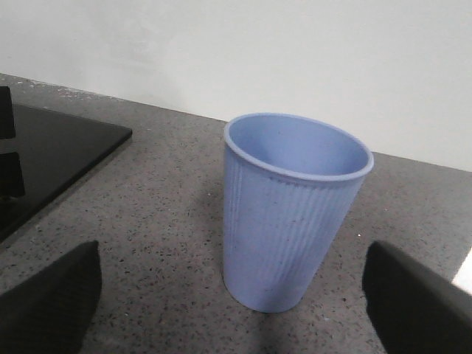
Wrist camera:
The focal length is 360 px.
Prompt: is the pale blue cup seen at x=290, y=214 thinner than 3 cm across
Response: no

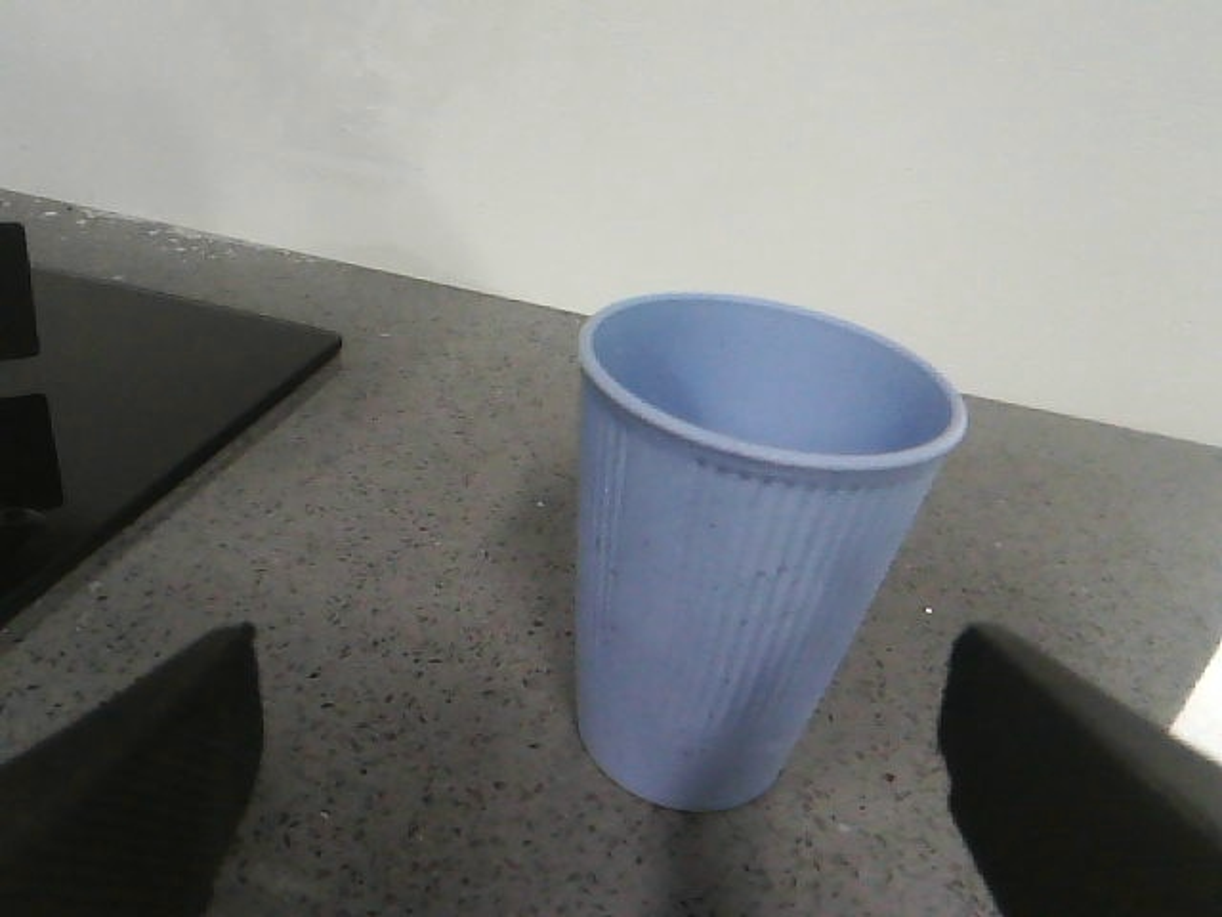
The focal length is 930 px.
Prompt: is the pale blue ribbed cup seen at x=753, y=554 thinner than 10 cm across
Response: yes

